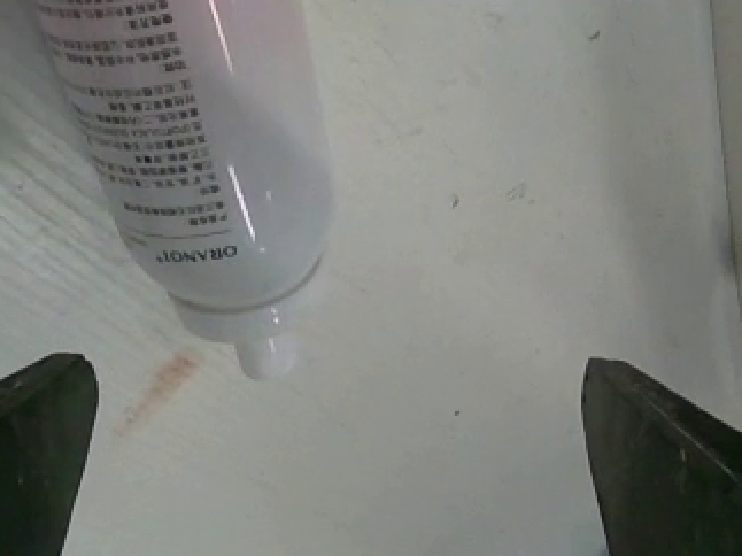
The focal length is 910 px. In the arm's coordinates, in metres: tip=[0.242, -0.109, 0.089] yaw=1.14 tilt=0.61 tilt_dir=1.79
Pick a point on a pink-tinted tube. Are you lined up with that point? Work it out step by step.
Pink-tinted tube: pixel (143, 12)
Where the gripper would land, going straight down: (258, 284)
Error right in the image ~ -0.016 m
Error up in the image ~ 0.054 m
Image right, in the arm's axes = (cos(yaw), sin(yaw)) = (cos(1.14), sin(1.14)) = (0.418, 0.909)
Image up, in the arm's axes = (-sin(yaw), cos(yaw)) = (-0.909, 0.418)
Move = error right * image right + error up * image up = -0.016 * (0.418, 0.909) + 0.054 * (-0.909, 0.418) = (-0.056, 0.008) m
Target = tip + move = (0.242, -0.109) + (-0.056, 0.008) = (0.186, -0.101) m
Distance to move = sqrt((-0.056)**2 + 0.008**2) = 0.057 m
Lined up (within 0.02 m)? 0.057 >= 0.02, so no
